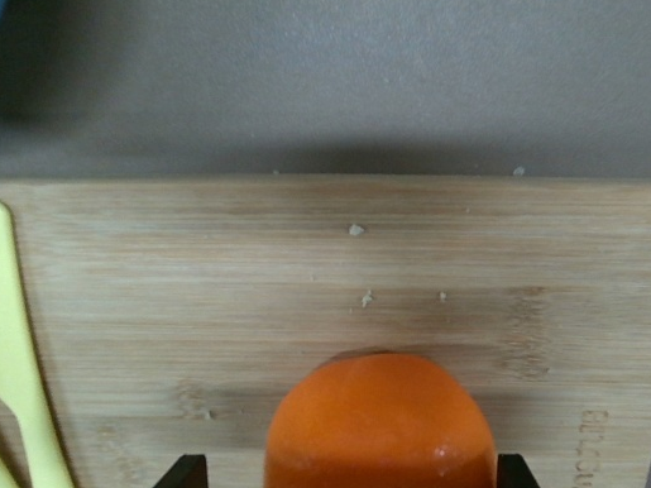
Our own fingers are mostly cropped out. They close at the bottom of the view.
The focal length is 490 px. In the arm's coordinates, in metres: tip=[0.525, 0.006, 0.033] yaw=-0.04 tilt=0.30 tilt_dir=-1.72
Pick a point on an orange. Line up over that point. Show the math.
Orange: pixel (381, 458)
Spot straight below the gripper: (353, 465)
Error right in the image ≈ 0.010 m
Error up in the image ≈ 0.024 m
Image right, in the arm's axes = (cos(yaw), sin(yaw)) = (cos(-0.04), sin(-0.04)) = (0.999, -0.040)
Image up, in the arm's axes = (-sin(yaw), cos(yaw)) = (0.040, 0.999)
Move = error right × image right + error up × image up = 0.010 × (0.999, -0.040) + 0.024 × (0.040, 0.999) = (0.011, 0.024) m
New position = tip + move = (0.525, 0.006) + (0.011, 0.024) = (0.536, 0.030) m
Distance to move = √(0.011² + 0.024²) = 0.026 m
Lined up to begin with (within 0.02 m)? 0.026 ≥ 0.02, so no
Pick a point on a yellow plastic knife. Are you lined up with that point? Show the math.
Yellow plastic knife: pixel (15, 350)
Spot straight below the gripper: (353, 465)
Error right in the image ≈ -0.123 m
Error up in the image ≈ 0.032 m
Image right, in the arm's axes = (cos(yaw), sin(yaw)) = (cos(-0.04), sin(-0.04)) = (0.999, -0.040)
Image up, in the arm's axes = (-sin(yaw), cos(yaw)) = (0.040, 0.999)
Move = error right × image right + error up × image up = -0.123 × (0.999, -0.040) + 0.032 × (0.040, 0.999) = (-0.122, 0.037) m
New position = tip + move = (0.525, 0.006) + (-0.122, 0.037) = (0.403, 0.043) m
Distance to move = √((-0.122)² + 0.037²) = 0.127 m
Lined up (within 0.02 m)? 0.127 ≥ 0.02, so no
